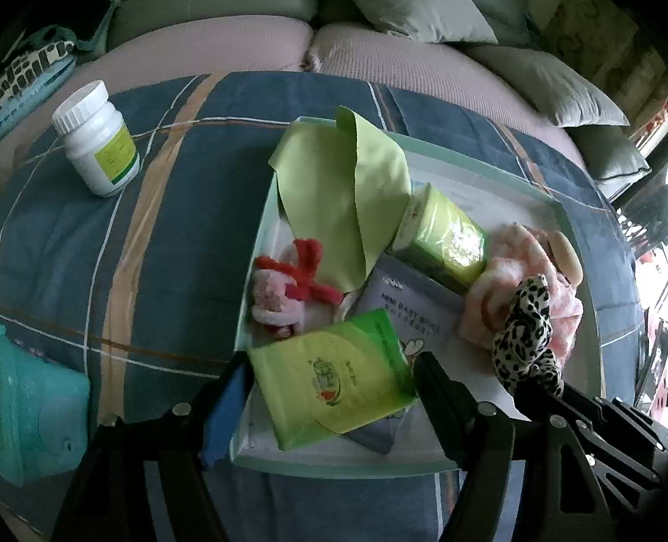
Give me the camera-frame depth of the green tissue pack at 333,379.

9.9cm

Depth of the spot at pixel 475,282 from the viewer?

14.6cm

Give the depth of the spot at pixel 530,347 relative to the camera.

10.5cm

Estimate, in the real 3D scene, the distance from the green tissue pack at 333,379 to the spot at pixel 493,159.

31.3cm

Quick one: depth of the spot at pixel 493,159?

26.5cm

